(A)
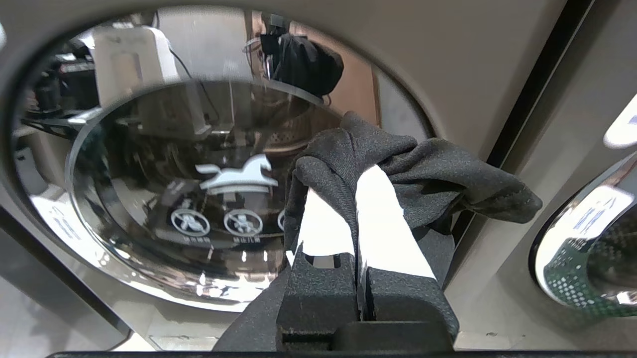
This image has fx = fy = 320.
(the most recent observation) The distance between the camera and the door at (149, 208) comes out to 44 cm.
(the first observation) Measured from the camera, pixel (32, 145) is 34 cm away.
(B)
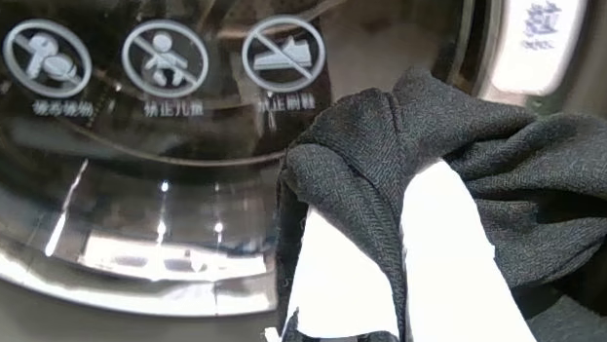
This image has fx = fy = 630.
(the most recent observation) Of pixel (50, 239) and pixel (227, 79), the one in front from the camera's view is pixel (227, 79).
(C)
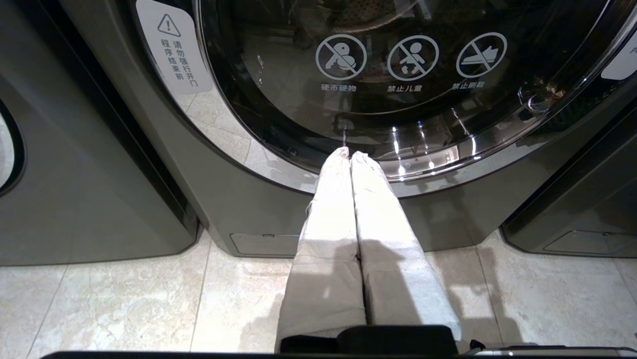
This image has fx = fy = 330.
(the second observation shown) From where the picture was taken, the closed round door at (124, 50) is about 40 cm away.
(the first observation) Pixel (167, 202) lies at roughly 43 cm from the camera.
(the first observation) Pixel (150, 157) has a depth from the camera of 37 cm.
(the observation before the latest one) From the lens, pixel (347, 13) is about 39 cm away.
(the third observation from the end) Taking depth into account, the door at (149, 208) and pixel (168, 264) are 14 cm apart.
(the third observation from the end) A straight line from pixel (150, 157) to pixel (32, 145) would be 12 cm long.
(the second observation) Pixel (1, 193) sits 48 cm from the camera.
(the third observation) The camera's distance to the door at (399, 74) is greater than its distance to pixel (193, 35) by 6 cm.
